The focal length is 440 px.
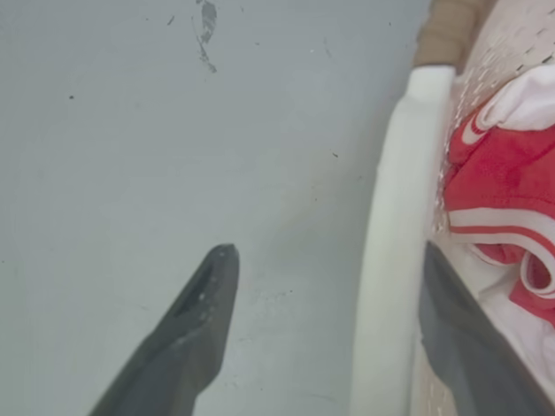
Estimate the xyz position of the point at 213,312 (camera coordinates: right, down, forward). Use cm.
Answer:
(-1.2, 2.1, 8.7)

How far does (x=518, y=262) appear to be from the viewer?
19.6 cm

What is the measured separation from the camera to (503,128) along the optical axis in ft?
0.622

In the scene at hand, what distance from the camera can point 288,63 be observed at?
0.212 meters

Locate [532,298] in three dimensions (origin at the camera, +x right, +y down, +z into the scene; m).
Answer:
(0.119, 0.043, 0.188)

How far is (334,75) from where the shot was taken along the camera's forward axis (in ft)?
0.682

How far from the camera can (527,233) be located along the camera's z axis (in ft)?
0.570

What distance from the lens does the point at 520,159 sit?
0.593ft

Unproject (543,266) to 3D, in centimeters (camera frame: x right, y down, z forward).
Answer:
(11.8, 2.6, 17.9)

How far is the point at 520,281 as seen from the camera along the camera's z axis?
196mm

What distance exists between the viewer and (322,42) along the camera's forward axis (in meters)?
0.210

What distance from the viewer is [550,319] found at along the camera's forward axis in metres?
0.193
